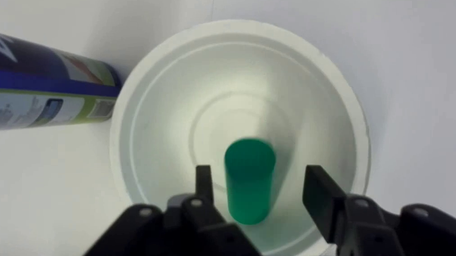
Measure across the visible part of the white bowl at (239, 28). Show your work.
Physical size ≈ 15.6 cm
Opposite edges: (122, 87), (369, 176)
Size in the image = √((369 - 122)² + (176 - 87)²) = 263 px
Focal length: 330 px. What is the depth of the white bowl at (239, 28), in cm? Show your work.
Depth = focal length · physical size / size in the image = 330 · 15.6 / 263 = 19.6 cm
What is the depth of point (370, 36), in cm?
22.6
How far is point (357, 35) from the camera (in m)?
0.228
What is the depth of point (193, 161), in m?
0.251
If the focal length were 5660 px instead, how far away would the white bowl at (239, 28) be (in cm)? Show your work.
Depth = focal length · physical size / size in the image = 5660 · 15.6 / 263 = 335.7 cm
